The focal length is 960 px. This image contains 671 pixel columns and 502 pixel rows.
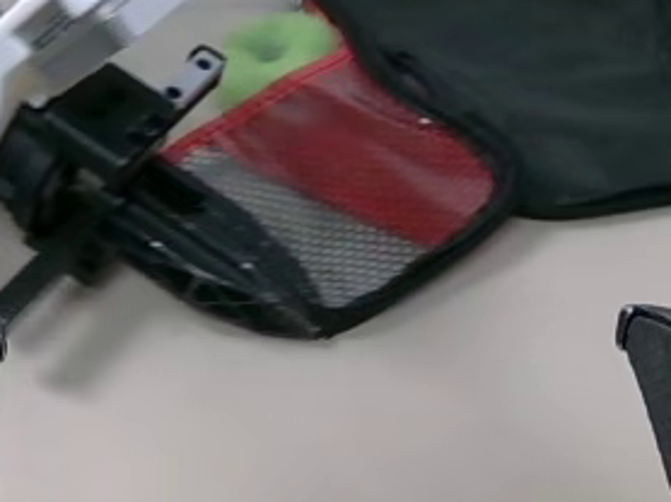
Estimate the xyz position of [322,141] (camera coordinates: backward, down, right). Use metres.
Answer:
(-0.358, -0.041, -0.005)

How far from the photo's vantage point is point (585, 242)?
32.5 cm

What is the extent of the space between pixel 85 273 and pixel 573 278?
159 mm

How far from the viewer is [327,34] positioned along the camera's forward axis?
41.0 cm

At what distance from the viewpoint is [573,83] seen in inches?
15.40

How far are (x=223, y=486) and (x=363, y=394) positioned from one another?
0.164ft

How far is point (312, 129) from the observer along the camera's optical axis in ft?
1.188

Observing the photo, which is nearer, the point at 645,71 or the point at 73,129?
the point at 73,129

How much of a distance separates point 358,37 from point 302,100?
4.4 centimetres

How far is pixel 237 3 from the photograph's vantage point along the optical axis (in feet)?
1.562

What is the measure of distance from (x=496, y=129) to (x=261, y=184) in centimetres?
8.8

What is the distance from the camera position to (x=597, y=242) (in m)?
0.325

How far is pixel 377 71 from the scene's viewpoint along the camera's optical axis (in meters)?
0.378

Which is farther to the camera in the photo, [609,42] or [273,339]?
[609,42]

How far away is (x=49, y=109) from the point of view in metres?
0.278

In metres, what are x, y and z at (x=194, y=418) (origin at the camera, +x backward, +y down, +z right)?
(-0.271, 0.049, -0.041)

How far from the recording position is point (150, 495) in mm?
249

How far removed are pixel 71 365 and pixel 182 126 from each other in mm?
121

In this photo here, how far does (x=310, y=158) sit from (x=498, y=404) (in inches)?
4.90

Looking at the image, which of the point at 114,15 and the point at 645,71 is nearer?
the point at 114,15

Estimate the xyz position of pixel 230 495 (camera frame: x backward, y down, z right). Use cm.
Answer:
(-24.9, 6.5, -2.8)
